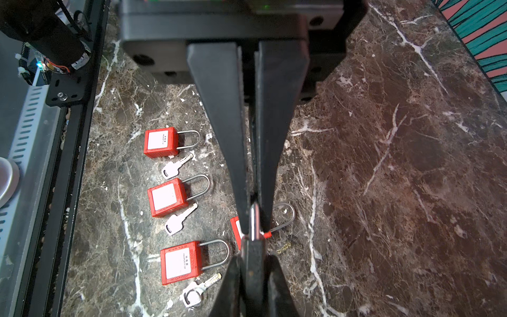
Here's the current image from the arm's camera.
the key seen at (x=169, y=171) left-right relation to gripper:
left
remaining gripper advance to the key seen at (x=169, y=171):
19cm
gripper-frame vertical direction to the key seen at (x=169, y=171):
down
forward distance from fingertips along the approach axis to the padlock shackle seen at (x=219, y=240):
11cm
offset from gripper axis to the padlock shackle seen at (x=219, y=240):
left by 4cm, then down by 11cm
